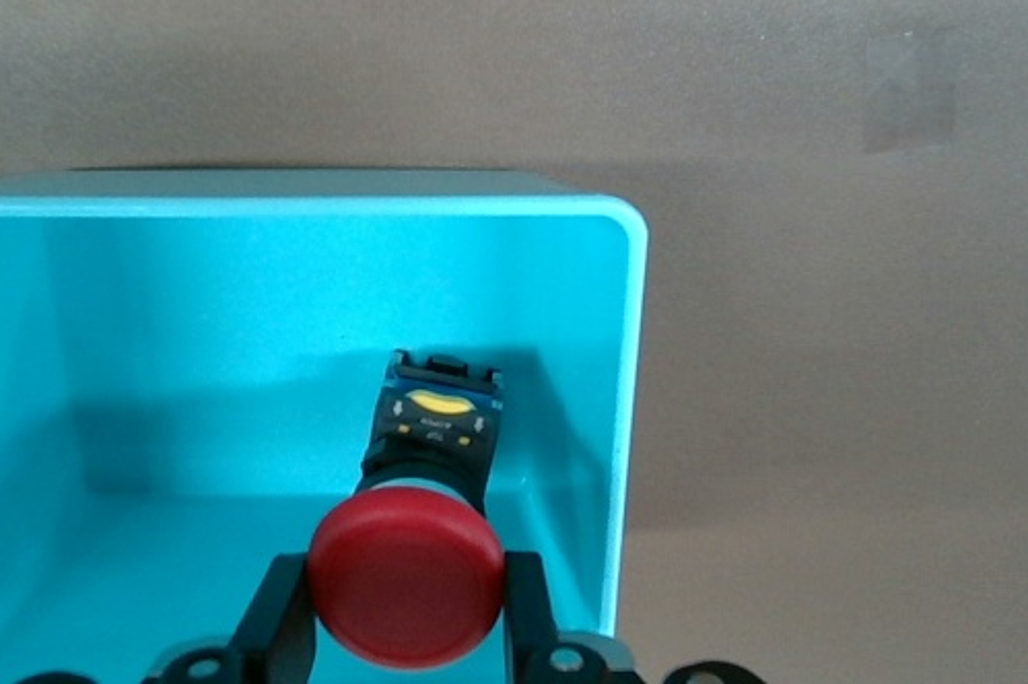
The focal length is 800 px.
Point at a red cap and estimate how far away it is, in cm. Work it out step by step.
Position in the image: (406, 565)
Edges: (310, 577), (503, 577)
Size in pixels = 503 - 310 = 193 px
Actual size ≈ 3.6 cm
Depth = focal length × actual size / size in pixels = 800 × 3.6 / 193 = 14.9 cm
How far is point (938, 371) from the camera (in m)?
0.226
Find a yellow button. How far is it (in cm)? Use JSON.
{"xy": [435, 402], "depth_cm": 18.3}
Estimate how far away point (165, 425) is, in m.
0.216
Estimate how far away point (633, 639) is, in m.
0.250
